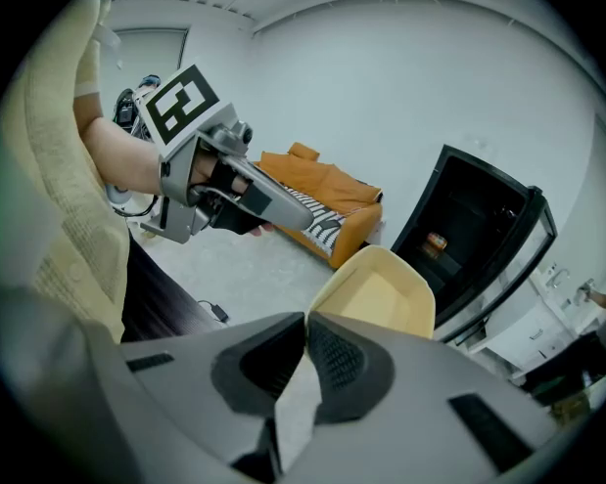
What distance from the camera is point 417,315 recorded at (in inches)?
5.94

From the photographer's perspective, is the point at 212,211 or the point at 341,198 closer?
the point at 212,211

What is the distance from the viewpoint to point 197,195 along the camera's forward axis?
0.365 feet

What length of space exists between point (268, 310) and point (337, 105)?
1.814m

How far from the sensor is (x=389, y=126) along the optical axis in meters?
0.911

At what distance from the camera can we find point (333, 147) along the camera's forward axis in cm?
129.5

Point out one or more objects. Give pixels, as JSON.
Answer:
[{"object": "tray", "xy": [379, 294]}]

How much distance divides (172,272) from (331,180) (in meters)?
1.511

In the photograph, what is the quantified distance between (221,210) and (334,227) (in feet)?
3.087

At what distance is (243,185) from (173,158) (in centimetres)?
5.9

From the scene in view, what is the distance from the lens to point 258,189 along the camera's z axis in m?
0.116

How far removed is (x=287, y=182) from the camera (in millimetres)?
1571

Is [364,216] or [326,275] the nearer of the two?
[364,216]

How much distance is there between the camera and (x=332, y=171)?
126.4 centimetres

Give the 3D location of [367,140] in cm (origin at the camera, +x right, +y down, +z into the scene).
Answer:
(56.6, -88.9, 107.3)

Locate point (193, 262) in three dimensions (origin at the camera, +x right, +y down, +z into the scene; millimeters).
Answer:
(-864, 165, 1001)

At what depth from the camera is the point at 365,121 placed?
39.57 inches

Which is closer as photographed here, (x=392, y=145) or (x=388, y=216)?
(x=392, y=145)
